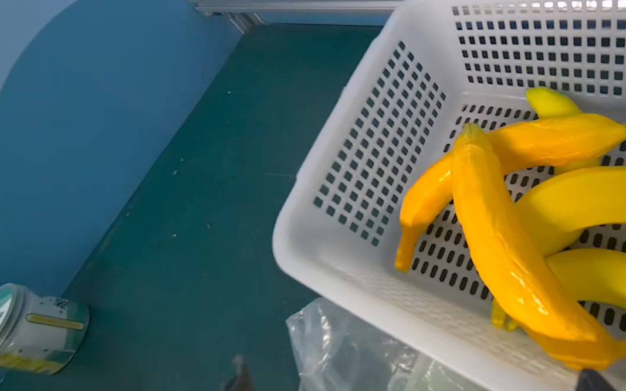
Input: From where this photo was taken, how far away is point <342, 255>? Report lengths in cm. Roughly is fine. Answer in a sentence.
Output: The camera sees point <342, 255> at a depth of 32cm.
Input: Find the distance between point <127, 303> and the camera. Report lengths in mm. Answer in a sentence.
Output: The range from the camera to point <127, 303> is 573mm.
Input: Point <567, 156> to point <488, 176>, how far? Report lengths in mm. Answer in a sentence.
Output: The segment joining point <567, 156> and point <488, 176> has a length of 76mm.
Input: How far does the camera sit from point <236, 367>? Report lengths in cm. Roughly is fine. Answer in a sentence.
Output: The distance from the camera to point <236, 367> is 42cm.
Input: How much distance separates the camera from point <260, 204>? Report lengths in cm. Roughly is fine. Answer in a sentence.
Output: Looking through the camera, point <260, 204> is about 51cm away.
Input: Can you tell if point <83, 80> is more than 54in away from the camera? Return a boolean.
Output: false
